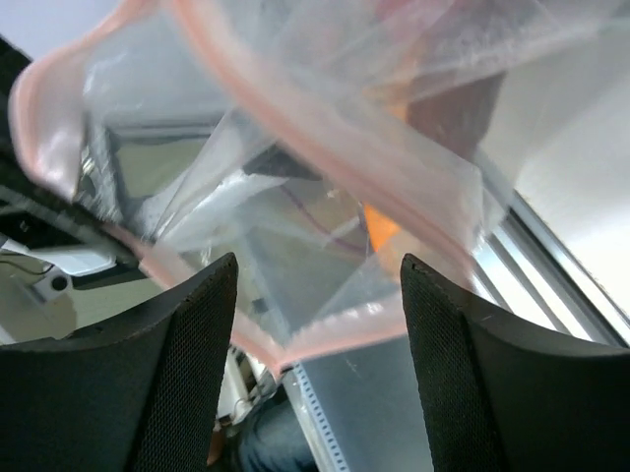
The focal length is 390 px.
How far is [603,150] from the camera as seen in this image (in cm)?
23.7

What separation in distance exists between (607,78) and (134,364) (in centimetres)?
28.8

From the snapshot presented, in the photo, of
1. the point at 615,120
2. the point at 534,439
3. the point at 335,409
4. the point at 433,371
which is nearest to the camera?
the point at 534,439

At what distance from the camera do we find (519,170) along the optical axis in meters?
0.284

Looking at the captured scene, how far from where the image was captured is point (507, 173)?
0.958 feet

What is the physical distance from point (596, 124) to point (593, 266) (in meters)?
0.092

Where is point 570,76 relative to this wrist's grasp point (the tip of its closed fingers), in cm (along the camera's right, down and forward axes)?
(16.3, -12.2, 9.6)

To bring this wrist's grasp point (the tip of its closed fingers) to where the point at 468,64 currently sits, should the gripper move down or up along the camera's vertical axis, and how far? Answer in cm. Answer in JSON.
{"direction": "up", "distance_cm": 14.6}

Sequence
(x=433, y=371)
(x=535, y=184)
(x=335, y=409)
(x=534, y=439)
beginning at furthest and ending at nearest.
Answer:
(x=335, y=409), (x=535, y=184), (x=433, y=371), (x=534, y=439)

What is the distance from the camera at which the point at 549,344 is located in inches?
2.83

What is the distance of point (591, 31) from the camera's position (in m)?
0.231

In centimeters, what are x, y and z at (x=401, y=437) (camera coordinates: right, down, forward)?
(9.7, 23.6, 45.4)

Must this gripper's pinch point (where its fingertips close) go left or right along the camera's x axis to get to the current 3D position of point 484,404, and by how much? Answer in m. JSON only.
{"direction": "right", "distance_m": 0.030}

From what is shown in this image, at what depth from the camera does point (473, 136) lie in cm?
29.9

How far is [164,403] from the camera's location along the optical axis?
0.244ft

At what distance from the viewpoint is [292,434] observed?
71.1cm

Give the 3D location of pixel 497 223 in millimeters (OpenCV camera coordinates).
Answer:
(142, -12, 305)

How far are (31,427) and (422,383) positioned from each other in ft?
0.293

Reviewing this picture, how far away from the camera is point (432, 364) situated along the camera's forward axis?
0.096 m

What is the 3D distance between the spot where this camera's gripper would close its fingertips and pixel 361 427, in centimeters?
44.8

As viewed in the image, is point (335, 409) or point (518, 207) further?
point (335, 409)

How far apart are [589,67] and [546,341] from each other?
24.0 centimetres

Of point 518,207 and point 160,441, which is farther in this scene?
point 518,207

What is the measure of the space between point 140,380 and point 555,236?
286 mm

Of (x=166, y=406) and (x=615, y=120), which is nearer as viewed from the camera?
(x=166, y=406)

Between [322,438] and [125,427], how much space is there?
633 millimetres

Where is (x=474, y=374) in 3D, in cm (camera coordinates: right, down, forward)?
(2.9, 2.6, 7.2)
